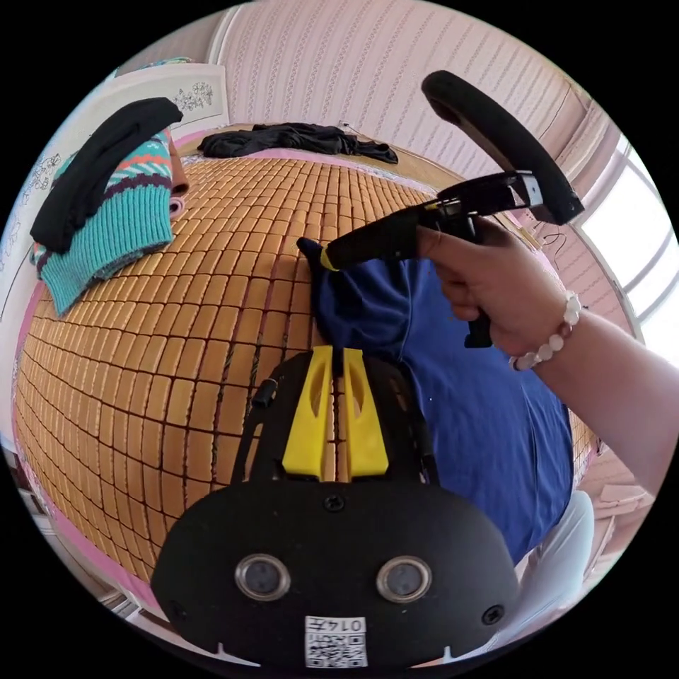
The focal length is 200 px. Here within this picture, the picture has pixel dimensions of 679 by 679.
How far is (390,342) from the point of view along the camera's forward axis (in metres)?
0.193

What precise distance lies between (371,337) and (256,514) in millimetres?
168

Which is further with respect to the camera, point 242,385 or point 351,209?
point 351,209

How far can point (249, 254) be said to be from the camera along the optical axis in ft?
0.676

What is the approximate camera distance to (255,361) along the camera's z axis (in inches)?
6.31

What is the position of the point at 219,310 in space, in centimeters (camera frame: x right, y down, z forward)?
(-11.7, -3.5, 17.0)

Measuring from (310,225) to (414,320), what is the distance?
19.5 centimetres

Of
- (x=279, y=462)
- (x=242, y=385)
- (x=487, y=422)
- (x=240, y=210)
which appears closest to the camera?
(x=279, y=462)

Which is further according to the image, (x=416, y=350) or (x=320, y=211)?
(x=320, y=211)

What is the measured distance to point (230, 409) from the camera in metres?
0.136

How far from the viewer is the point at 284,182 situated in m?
0.308

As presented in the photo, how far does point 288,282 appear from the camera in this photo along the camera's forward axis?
20.2cm

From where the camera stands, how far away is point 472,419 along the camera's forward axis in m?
0.180

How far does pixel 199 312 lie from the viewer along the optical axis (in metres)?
0.164

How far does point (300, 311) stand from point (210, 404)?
11.8 centimetres

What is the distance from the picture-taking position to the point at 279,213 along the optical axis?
0.254 m

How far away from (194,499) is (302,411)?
13.1 centimetres

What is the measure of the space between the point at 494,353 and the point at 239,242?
1.228ft

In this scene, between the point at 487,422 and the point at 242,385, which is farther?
the point at 487,422

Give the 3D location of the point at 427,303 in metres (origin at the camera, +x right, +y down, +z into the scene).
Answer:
(0.108, -0.053, 0.230)

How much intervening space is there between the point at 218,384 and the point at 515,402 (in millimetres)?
352

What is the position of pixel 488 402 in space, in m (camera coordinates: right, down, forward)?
(0.176, 0.066, 0.194)

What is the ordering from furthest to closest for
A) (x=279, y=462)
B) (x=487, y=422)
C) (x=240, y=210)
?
(x=240, y=210) > (x=487, y=422) > (x=279, y=462)
